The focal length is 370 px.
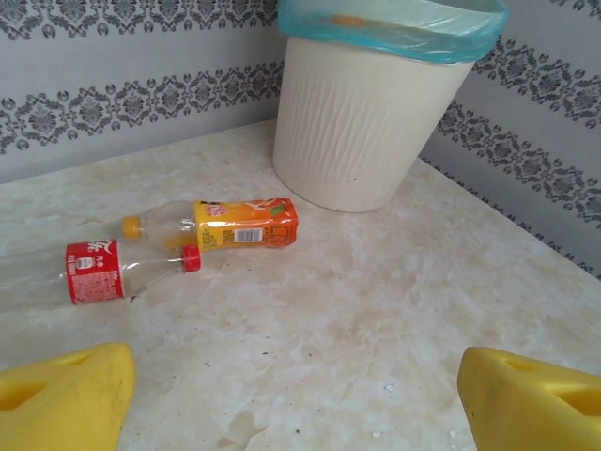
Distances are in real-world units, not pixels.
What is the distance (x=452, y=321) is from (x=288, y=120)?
34.8cm

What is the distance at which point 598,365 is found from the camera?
0.466 metres

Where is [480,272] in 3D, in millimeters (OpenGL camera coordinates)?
(275, -66, -543)

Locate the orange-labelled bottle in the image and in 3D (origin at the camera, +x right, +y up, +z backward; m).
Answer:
[246,225], at (-0.056, 0.004, -0.437)

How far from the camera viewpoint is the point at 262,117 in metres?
0.748

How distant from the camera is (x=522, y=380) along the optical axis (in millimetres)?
72

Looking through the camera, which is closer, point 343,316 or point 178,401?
point 178,401

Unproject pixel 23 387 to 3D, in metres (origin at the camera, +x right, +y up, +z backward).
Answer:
(-0.053, -0.031, -0.071)

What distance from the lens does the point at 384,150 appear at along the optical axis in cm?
49.1

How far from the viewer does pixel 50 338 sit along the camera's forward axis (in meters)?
0.348

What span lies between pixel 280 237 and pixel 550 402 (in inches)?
15.69

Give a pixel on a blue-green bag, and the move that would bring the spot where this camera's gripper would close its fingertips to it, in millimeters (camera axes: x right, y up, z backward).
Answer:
(394,23), offset (101, 243, -278)

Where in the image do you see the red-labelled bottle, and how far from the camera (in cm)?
[95, 272], 34.6 cm

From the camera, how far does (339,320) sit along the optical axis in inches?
17.00

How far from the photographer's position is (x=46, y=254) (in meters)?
0.410

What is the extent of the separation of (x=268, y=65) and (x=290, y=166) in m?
0.234

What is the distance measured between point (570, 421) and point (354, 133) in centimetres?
44.3

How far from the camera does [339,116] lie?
1.526ft

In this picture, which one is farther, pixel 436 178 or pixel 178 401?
pixel 436 178
